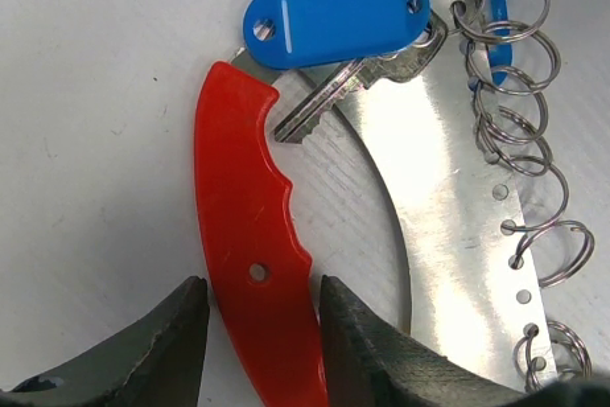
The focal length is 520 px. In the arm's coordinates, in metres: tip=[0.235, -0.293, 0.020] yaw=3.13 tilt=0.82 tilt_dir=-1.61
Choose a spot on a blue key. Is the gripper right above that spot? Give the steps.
Blue key: at (353, 15)
Spot straight below the gripper: (264, 287)
Offset right in the image ~ 0.023 m
Offset up in the image ~ 0.073 m
Image right, in the arm's axes = (cos(yaw), sin(yaw)) = (cos(3.13), sin(3.13)) = (-1.000, 0.012)
Image up, in the arm's axes = (-sin(yaw), cos(yaw)) = (-0.012, -1.000)
Move = offset right * image right + offset up * image up = 0.023 * (-1.000, 0.012) + 0.073 * (-0.012, -1.000) = (-0.024, -0.073) m
Target = tip + move = (0.235, -0.293) + (-0.024, -0.073) = (0.211, -0.366) m
Distance to move = sqrt((-0.024)**2 + (-0.073)**2) = 0.077 m
Lined up (within 0.02 m)? 0.077 >= 0.02, so no
